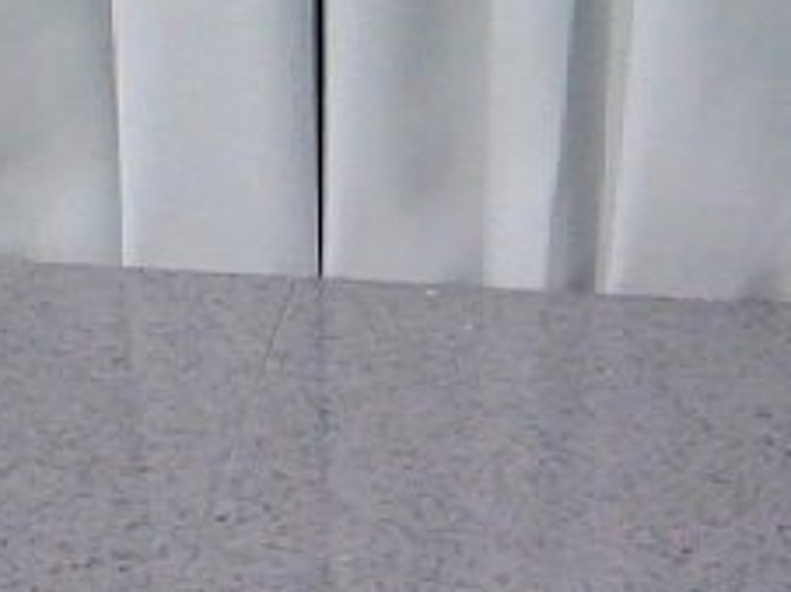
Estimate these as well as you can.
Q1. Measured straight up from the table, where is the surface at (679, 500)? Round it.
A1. approximately 0.00 meters

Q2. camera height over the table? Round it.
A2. approximately 0.32 meters

